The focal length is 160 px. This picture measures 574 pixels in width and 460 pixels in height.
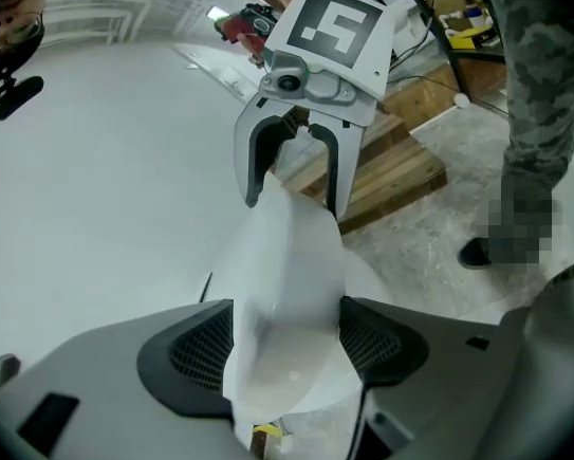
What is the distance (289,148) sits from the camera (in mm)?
1520

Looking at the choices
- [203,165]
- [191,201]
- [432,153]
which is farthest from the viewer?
[203,165]

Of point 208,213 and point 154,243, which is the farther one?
point 208,213

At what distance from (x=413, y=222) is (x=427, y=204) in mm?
106

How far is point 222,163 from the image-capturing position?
1017 mm

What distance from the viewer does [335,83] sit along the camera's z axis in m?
0.09

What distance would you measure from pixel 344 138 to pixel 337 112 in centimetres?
2.1

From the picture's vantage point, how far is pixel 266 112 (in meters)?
0.12

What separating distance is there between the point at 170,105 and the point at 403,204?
5.350ft

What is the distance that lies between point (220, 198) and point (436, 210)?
3.581 ft

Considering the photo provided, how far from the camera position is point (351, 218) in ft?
2.50

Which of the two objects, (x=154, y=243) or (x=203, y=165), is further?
(x=203, y=165)

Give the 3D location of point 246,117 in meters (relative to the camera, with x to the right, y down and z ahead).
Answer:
(-0.037, -0.101, 0.123)

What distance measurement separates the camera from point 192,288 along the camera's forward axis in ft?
2.02

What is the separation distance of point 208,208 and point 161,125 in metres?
0.66

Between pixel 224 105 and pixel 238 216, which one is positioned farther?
pixel 224 105

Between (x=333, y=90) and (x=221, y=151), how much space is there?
1.19 meters

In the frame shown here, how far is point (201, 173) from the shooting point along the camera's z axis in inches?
33.94

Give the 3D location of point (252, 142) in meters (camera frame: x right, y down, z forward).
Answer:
(-0.033, -0.080, 0.133)

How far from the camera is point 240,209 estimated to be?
981mm

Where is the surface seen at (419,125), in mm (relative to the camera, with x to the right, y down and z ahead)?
(853, -664, 723)

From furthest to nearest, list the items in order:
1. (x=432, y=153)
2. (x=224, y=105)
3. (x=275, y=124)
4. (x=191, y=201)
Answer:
(x=224, y=105) → (x=191, y=201) → (x=432, y=153) → (x=275, y=124)

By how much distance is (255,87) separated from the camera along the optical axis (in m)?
2.06
